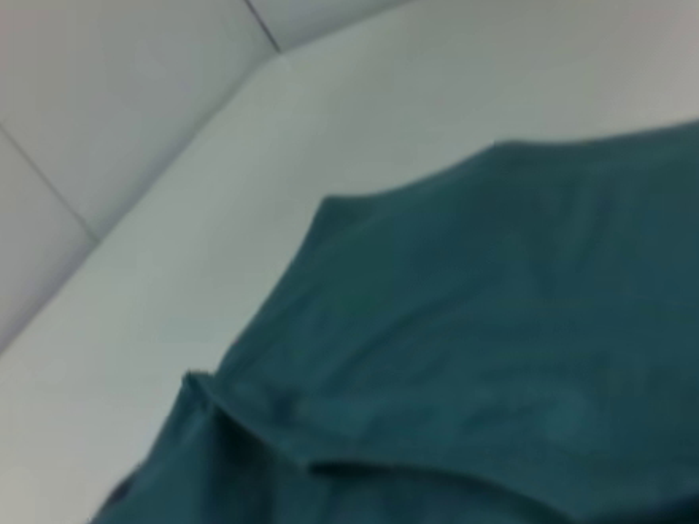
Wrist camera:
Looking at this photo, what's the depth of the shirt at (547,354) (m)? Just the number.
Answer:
0.484
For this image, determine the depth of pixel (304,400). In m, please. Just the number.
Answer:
0.570
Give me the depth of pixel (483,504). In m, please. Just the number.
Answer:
0.424
